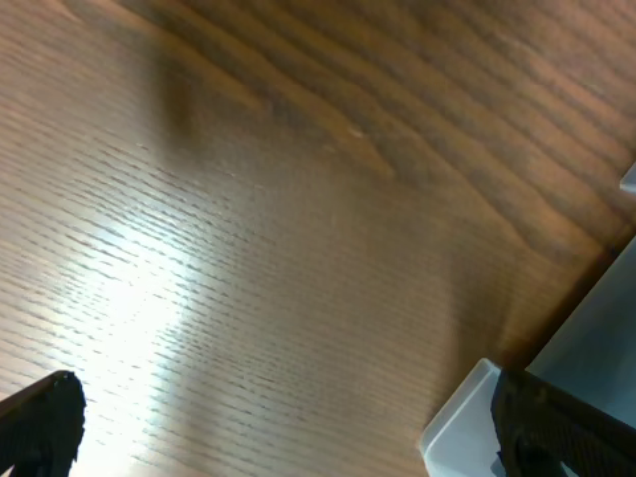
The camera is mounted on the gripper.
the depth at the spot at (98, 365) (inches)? It's roughly 7.3 inches from the lens.
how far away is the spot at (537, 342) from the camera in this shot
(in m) The spot at (537, 342) sits about 0.234 meters away.
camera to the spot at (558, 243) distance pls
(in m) 0.218 meters, roughly.
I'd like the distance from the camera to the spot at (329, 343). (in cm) Roughly 20.8 centimeters from the viewpoint.
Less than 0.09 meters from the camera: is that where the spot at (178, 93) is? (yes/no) no
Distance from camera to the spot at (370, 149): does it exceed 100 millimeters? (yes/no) yes
